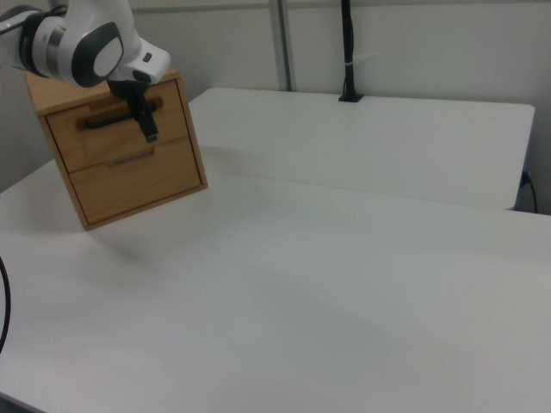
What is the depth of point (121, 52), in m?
0.852
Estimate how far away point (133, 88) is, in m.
0.965
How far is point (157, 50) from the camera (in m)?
0.935
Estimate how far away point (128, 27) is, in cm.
86.5
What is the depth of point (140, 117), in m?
0.986
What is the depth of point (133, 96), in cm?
98.0
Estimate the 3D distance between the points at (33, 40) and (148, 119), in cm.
25.6
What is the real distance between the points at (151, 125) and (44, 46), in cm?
26.0
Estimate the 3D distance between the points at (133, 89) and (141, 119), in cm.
5.6
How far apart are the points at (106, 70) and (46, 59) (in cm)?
8.7
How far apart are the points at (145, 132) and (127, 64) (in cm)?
15.0
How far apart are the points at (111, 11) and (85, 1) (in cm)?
4.1
